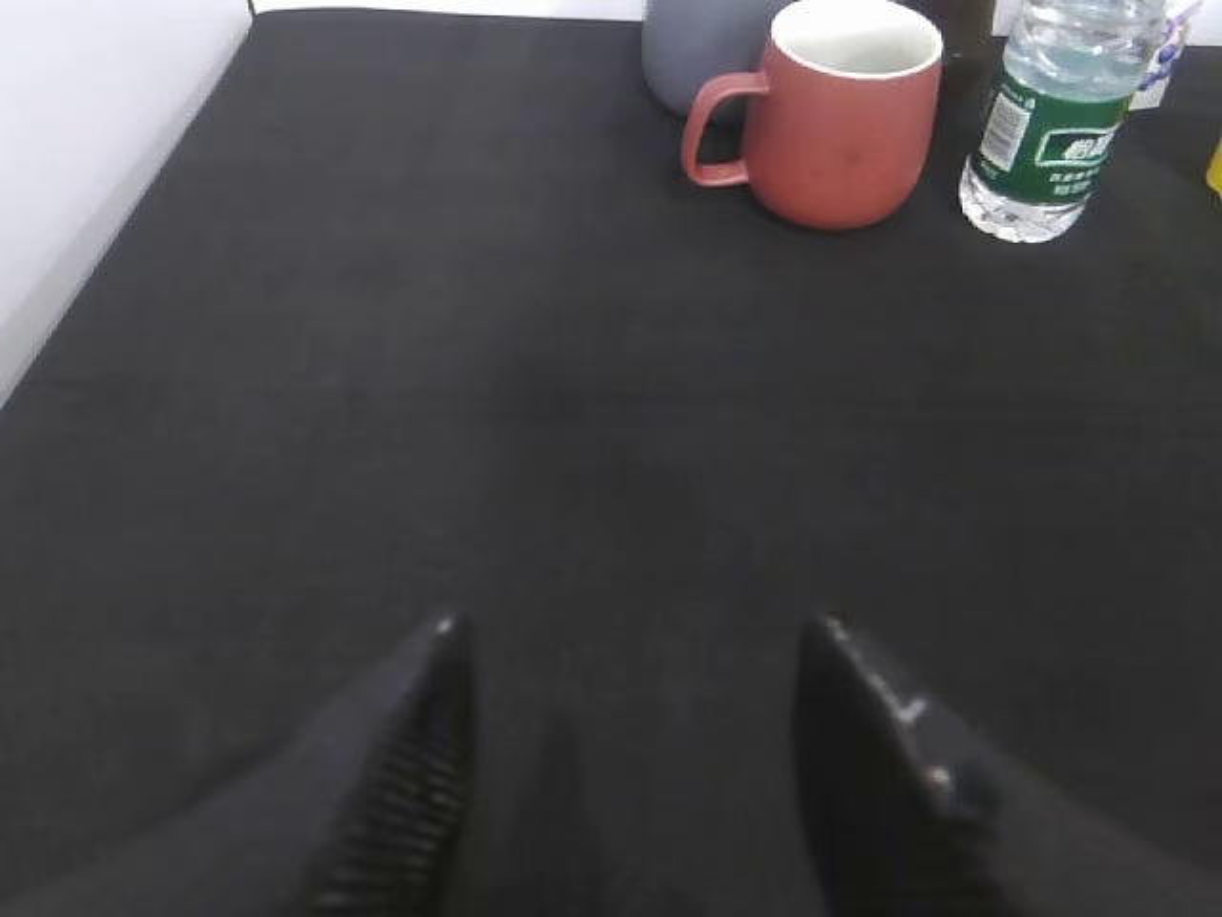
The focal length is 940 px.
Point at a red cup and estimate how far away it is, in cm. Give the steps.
Pixel: (837, 134)
Edge pixels: (745, 73), (928, 145)
Size in the image = sqrt((928 - 745)^2 + (145 - 73)^2) = 197 px
True size ≈ 9.1 cm
Distance from the camera = focal length * true size / size in the image = 940 * 9.1 / 197 = 43.4 cm
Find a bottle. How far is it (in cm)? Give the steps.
Pixel: (1075, 58)
Edge pixels: (998, 86), (1115, 132)
Size in the image = sqrt((1115 - 998)^2 + (132 - 86)^2) = 126 px
True size ≈ 5.4 cm
Distance from the camera = focal length * true size / size in the image = 940 * 5.4 / 126 = 40.3 cm
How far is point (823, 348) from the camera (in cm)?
40.7
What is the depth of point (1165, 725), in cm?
29.8
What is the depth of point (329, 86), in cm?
55.1
